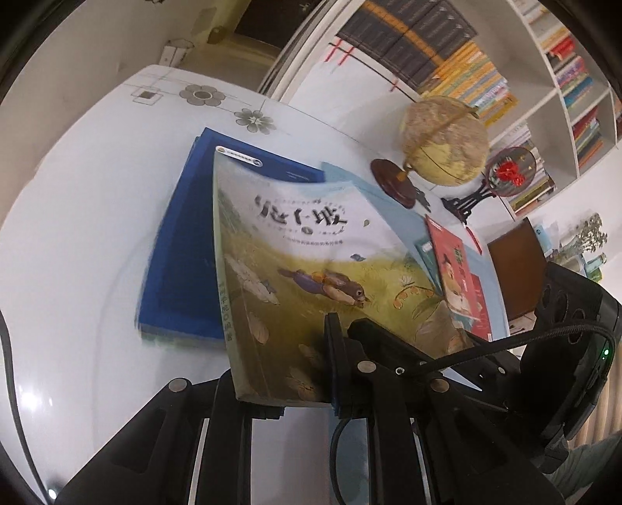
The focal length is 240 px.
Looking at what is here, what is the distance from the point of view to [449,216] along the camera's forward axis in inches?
25.44

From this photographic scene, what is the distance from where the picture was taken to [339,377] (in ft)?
0.25

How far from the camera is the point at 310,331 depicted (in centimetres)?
11.5

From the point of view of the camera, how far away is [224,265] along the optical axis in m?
0.10

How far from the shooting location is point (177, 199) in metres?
0.18

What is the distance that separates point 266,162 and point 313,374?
0.23 m

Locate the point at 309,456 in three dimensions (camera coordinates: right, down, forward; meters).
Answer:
(0.001, 0.188, 0.171)

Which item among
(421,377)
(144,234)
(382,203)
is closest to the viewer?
(421,377)

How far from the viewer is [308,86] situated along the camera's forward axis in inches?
15.51

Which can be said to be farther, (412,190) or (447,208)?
(447,208)

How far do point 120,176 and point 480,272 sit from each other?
0.85m

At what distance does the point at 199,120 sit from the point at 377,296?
1.124 feet

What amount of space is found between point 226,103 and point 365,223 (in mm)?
342

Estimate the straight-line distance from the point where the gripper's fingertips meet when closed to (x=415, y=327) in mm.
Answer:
72

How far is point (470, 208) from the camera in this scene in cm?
66.8

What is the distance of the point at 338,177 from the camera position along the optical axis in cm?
38.0

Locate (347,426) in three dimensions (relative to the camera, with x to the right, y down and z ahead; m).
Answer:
(0.040, 0.171, 0.200)

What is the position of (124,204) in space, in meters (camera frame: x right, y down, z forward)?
(-0.187, -0.056, 0.186)

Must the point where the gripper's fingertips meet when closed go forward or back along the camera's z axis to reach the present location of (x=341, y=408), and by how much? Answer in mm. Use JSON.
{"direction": "back", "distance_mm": 63}

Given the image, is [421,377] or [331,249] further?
[331,249]

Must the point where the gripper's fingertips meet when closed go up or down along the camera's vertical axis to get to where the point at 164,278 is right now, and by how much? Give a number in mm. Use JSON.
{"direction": "up", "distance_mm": 21}

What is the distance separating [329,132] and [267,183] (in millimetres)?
328

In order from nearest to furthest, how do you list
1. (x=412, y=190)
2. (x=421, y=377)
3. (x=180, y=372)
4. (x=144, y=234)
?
(x=421, y=377) → (x=180, y=372) → (x=144, y=234) → (x=412, y=190)

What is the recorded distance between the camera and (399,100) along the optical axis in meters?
0.41

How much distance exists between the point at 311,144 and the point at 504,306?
872 mm

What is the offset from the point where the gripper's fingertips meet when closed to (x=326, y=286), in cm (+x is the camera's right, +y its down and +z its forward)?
(1.2, -1.7, 2.9)
